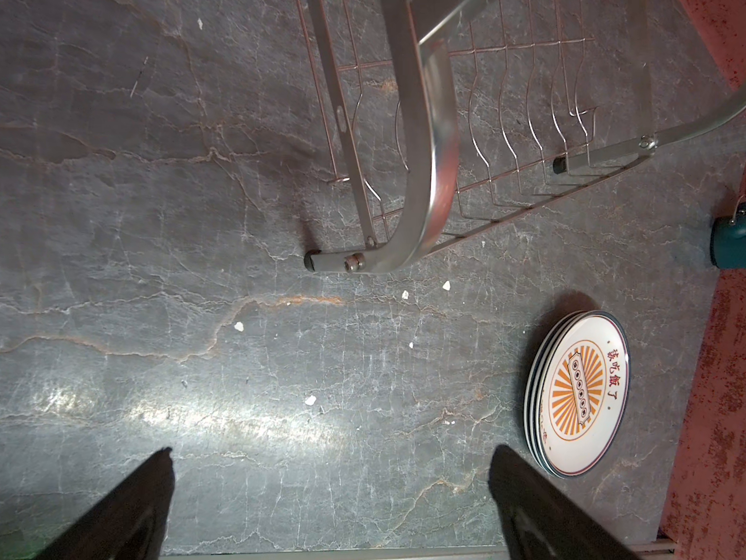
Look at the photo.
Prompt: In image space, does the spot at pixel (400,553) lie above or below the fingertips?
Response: below

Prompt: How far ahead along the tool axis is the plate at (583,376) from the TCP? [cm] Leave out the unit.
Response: 22.7

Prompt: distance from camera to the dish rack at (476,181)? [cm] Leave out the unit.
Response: 30.8

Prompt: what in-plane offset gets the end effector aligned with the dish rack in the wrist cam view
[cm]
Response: 14.2 to the right, then 3.2 up

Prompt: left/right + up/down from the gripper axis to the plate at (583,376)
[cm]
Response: 30.1 to the right, then 17.4 down

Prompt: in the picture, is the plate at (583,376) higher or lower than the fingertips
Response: higher

